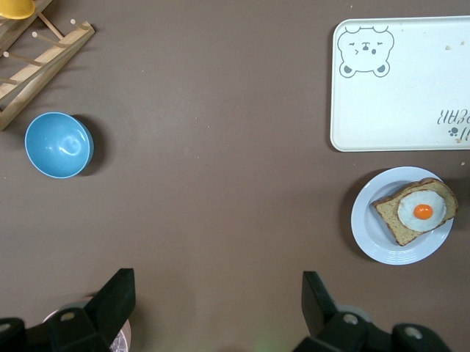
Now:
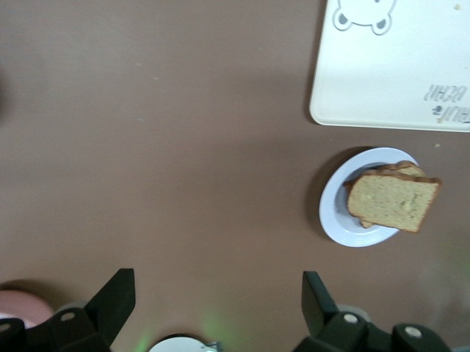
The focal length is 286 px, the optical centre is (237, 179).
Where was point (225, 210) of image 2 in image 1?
[267, 230]
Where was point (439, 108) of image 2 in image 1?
[455, 129]
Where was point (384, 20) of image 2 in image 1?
[383, 65]
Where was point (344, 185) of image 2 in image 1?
[371, 204]
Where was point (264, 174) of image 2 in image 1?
[297, 197]
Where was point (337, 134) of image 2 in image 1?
[359, 159]
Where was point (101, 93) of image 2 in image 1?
[171, 140]
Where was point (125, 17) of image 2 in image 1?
[187, 88]
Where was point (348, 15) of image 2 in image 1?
[351, 66]
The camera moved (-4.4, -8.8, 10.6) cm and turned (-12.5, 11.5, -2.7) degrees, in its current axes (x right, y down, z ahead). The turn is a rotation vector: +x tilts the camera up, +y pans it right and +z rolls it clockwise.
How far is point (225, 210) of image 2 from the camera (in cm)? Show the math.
Match in image 1: (267, 230)
Lens distortion: small
Without the rotation = (267, 230) rotated by (12.5, -11.5, 2.7) degrees = (208, 167)
Parallax in y = 167 - 210 = -43 px
Pixels from centre = 167 - 179 = -12 px
Depth = (focal length * move down - pixels from centre * move ahead) / parallax = (286 * (-8.8) - (-12) * 10.6) / (-43) = (-2516.8 - (-127.2)) / (-43) = -2389.6 / (-43) = 55.6 cm
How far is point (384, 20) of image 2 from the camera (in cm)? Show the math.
Match in image 1: (383, 65)
Lens distortion: small
Without the rotation = (383, 65) rotated by (12.5, -11.5, 2.7) degrees = (335, 4)
Parallax in x = 335 - 384 = -49 px
Pixels from centre = 335 - 237 = 98 px
Depth = (focal length * move right - pixels from centre * move ahead) / parallax = (286 * (-4.4) - 98 * 10.6) / (-49) = (-1258.4 - 1038.8) / (-49) = -2297.2 / (-49) = 46.9 cm
